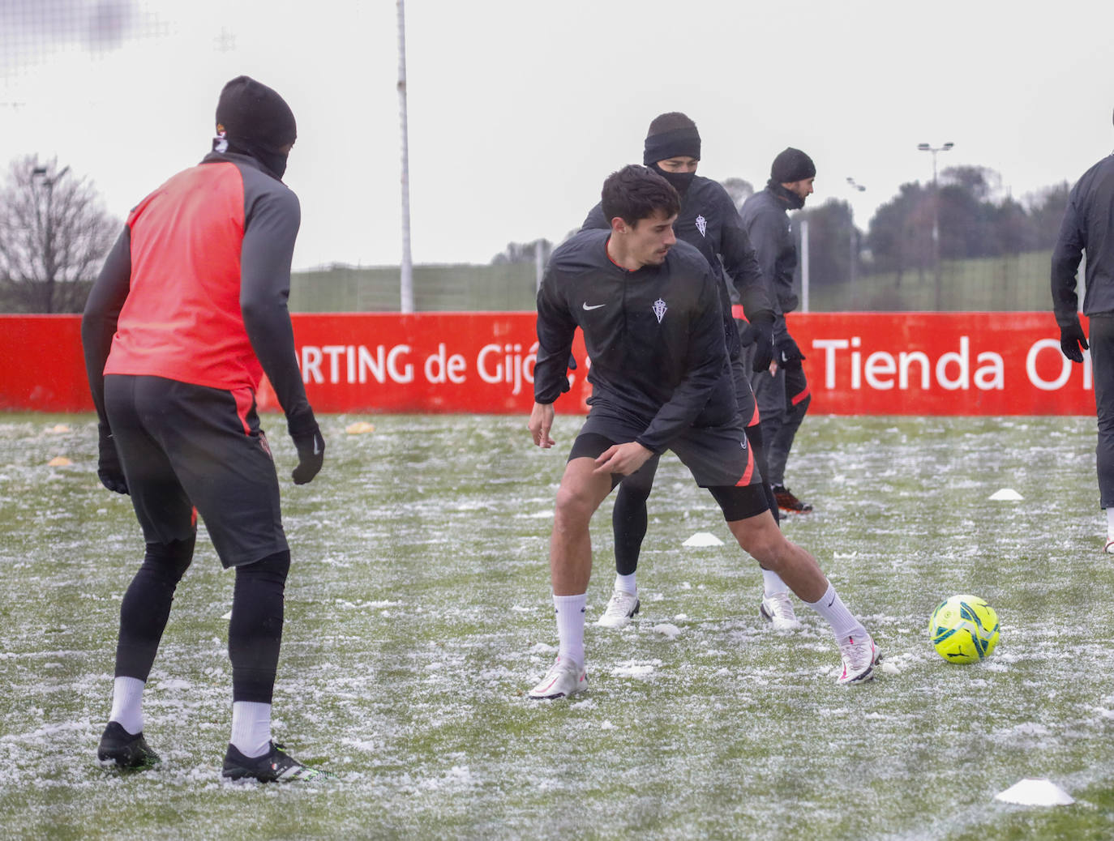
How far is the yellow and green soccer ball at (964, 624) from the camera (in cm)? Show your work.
Edges: (928, 629), (999, 629)
Actual span parallel to the image plane ≈ 22.0 cm
Span in the image = 999 − 928 = 71 px
Focal length ≈ 2940 px
Depth = focal length × actual span ÷ span in the image = 2940 × 22.0 ÷ 71 = 911.0 cm
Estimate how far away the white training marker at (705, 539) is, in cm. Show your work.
Edges: (681, 543), (723, 543)
Actual span parallel to the image plane ≈ 20.7 cm
Span in the image = 723 − 681 = 42 px
Depth = focal length × actual span ÷ span in the image = 2940 × 20.7 ÷ 42 = 1449.0 cm
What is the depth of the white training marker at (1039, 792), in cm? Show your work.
Edges: (994, 797), (1071, 797)
Actual span parallel to the image plane ≈ 16.4 cm
Span in the image = 1071 − 994 = 77 px
Depth = focal length × actual span ÷ span in the image = 2940 × 16.4 ÷ 77 = 626.2 cm
